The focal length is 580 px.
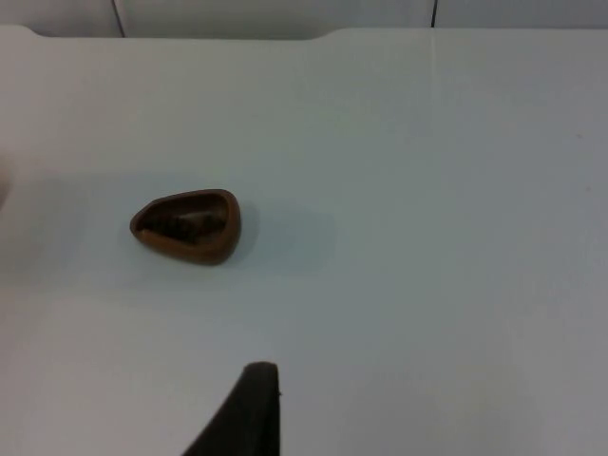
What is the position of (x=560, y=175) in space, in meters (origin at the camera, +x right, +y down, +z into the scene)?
(0.239, -0.064, 0.541)

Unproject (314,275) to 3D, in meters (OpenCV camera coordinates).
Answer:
(0.010, 0.026, 0.478)

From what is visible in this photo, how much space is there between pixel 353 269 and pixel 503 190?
166mm

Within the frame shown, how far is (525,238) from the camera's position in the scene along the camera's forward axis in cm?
49.4

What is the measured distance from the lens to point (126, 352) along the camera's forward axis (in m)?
0.439

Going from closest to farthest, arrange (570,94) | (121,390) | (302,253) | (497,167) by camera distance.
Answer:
(121,390) < (302,253) < (497,167) < (570,94)

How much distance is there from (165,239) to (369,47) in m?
0.374

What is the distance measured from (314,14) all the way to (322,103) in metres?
0.158

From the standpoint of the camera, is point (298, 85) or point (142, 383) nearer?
point (142, 383)

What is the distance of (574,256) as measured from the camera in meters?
0.479

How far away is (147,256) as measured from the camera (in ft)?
1.640

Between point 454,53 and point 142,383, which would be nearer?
point 142,383

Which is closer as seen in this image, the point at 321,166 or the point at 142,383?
the point at 142,383

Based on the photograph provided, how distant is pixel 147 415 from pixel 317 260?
7.09 inches

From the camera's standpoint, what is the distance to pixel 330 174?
1.829 feet

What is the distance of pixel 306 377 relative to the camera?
419 millimetres

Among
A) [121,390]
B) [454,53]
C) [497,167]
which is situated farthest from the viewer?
[454,53]

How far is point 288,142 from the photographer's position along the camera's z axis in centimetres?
59.1

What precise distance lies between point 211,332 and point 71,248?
6.26 inches

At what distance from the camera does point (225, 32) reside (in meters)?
0.750

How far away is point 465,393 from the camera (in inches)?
15.94

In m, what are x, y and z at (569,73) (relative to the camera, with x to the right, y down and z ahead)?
(0.294, -0.189, 0.646)

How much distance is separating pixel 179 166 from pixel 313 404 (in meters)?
0.285
